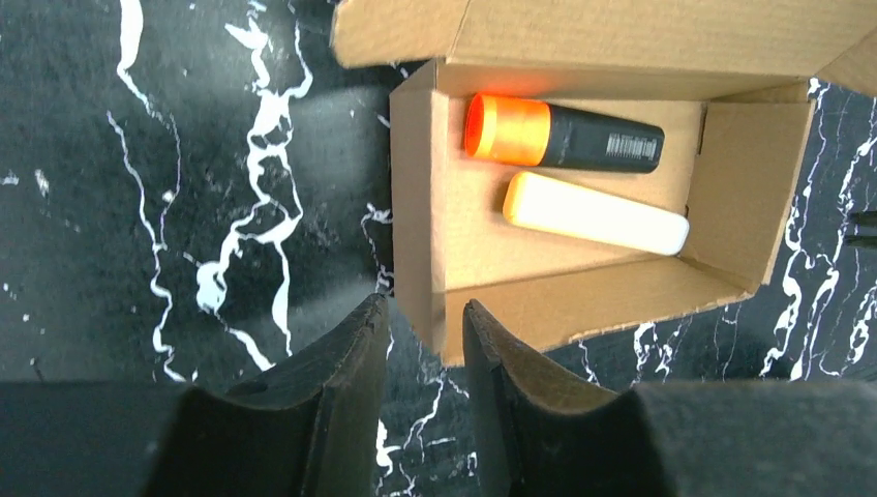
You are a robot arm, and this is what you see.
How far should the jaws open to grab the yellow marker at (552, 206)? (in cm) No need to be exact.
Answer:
About 2 cm across.
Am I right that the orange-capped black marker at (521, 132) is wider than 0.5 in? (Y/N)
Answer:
Y.
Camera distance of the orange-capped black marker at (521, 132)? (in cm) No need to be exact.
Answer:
19 cm or so.
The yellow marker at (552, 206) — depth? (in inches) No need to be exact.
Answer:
The yellow marker at (552, 206) sits about 8 in away.
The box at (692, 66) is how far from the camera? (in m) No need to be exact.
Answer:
The box at (692, 66) sits about 0.16 m away.
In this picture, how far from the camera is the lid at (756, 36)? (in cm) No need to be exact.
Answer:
16 cm or so.
